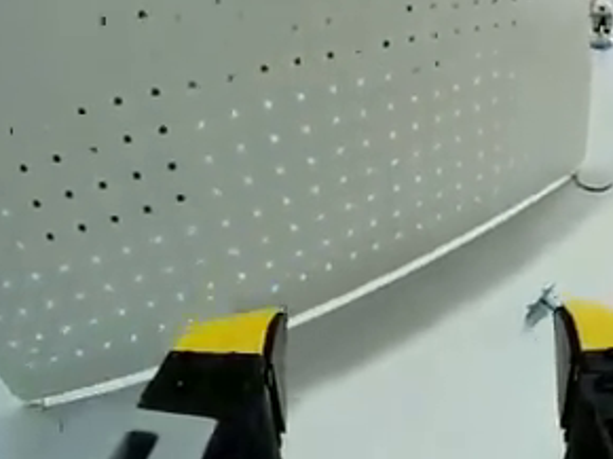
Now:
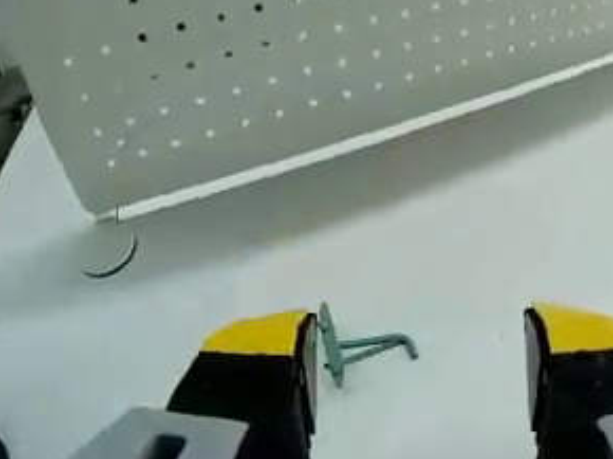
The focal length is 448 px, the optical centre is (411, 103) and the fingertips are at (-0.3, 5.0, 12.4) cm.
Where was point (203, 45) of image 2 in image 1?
[99, 244]
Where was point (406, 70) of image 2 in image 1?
[296, 248]
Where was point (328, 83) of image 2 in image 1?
[223, 268]
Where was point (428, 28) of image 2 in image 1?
[310, 209]
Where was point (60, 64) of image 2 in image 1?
out of view
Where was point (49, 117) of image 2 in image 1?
out of view
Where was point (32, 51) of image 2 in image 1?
out of view
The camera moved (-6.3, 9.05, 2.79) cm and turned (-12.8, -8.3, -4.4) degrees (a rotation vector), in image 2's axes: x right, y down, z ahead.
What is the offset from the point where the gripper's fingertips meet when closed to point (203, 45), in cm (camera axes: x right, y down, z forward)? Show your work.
Same point in image 1: (99, 244)
Lens distortion: too large to triangulate
Depth by eye ≈ 26.0 cm
Right of the camera ≈ -13.2 cm
Down from the camera ≈ -3.7 cm
Offset = (right, down, depth) - fingertips = (-13.2, -3.7, 26.0) - (-0.3, 5.0, 12.4) = (-12.9, -8.7, 13.6) cm
If I closed now, would that point be between the fingertips? no
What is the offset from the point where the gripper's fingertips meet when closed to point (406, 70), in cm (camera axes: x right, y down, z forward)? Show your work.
Same point in image 1: (296, 248)
Lens distortion: too large to triangulate
Depth by eye ≈ 34.4 cm
Right of the camera = (x - centre x) * depth / focal length = (406 - 411) * 34.4 / 448 = -0.4 cm
Down from the camera = (y - centre y) * depth / focal length = (70 - 103) * 34.4 / 448 = -2.5 cm
Offset = (right, down, depth) - fingertips = (-0.4, -2.5, 34.4) - (-0.3, 5.0, 12.4) = (-0.1, -7.5, 22.0) cm
If I closed now, would that point be between the fingertips? no
